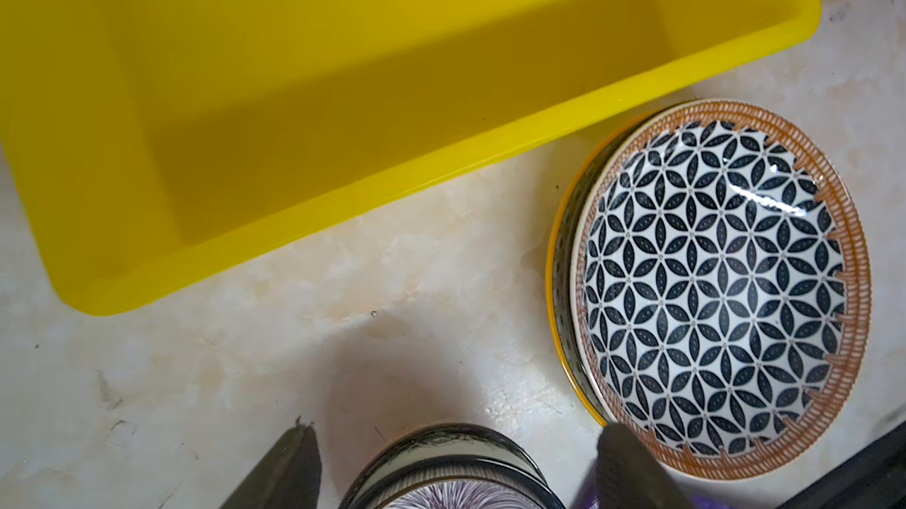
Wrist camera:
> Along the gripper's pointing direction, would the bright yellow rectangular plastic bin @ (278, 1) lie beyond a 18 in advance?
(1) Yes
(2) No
(2) No
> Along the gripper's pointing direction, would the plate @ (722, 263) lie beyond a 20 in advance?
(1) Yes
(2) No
(2) No
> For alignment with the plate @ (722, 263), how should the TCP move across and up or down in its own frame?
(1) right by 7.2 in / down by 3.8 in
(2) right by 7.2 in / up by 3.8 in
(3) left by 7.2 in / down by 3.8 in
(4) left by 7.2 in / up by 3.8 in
(1) right by 7.2 in / down by 3.8 in
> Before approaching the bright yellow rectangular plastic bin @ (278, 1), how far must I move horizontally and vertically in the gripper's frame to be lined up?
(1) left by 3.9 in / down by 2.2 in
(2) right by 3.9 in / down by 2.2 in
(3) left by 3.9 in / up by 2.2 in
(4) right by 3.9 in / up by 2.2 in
(3) left by 3.9 in / up by 2.2 in
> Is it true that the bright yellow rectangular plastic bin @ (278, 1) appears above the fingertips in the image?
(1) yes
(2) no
(1) yes
